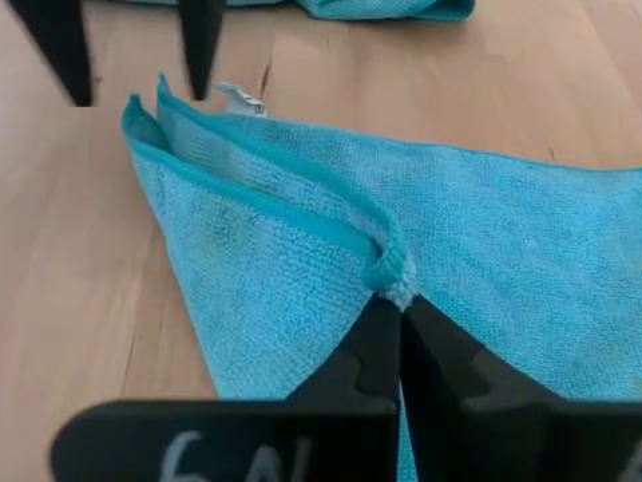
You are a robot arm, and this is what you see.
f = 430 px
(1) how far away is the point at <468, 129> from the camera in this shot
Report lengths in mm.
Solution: 243 mm
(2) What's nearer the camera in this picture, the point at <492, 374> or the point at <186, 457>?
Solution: The point at <186, 457>
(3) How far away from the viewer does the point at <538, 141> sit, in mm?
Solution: 241 mm
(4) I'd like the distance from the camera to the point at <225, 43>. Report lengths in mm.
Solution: 273 mm
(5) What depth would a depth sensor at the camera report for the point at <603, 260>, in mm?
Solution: 195 mm
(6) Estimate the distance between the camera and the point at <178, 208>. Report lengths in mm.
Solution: 185 mm
